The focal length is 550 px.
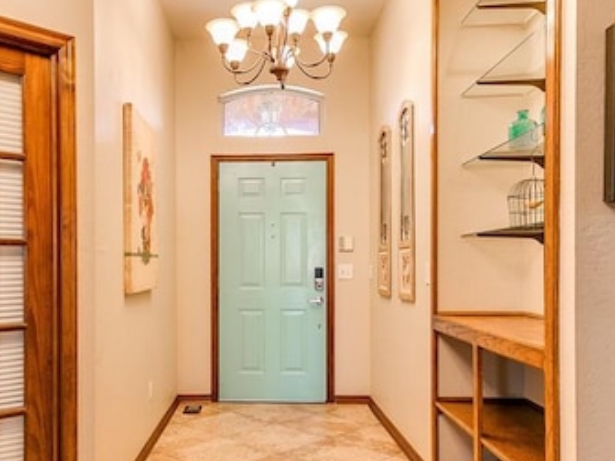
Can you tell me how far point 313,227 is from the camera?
4.74 m

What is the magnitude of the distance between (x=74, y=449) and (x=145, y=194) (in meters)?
1.57

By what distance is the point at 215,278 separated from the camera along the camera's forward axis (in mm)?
4651

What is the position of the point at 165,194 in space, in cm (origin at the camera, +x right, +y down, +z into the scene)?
(-109, -26, 412)

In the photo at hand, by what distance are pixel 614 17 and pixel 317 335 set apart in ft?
11.3

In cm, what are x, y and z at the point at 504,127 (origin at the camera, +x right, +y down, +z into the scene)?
(98, -51, 298)

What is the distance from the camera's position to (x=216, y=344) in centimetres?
462

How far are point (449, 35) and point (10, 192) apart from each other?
224 centimetres

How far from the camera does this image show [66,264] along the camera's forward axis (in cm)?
218

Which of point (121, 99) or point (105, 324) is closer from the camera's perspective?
point (105, 324)

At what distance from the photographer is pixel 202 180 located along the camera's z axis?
4695mm

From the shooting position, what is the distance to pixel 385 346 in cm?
409

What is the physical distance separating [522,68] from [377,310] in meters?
2.21

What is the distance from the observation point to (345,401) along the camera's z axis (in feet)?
15.2

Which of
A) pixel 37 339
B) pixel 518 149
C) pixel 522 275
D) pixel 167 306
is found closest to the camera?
pixel 37 339

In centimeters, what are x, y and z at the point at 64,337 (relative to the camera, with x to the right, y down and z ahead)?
(-101, 45, 216)

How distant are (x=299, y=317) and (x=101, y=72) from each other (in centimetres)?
280

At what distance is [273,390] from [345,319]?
0.87 m

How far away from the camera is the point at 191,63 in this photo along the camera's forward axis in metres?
4.76

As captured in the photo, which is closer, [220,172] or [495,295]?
[495,295]

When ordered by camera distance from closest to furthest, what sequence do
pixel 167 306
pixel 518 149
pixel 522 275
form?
pixel 518 149 < pixel 522 275 < pixel 167 306

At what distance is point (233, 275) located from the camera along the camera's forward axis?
468cm

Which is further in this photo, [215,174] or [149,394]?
[215,174]
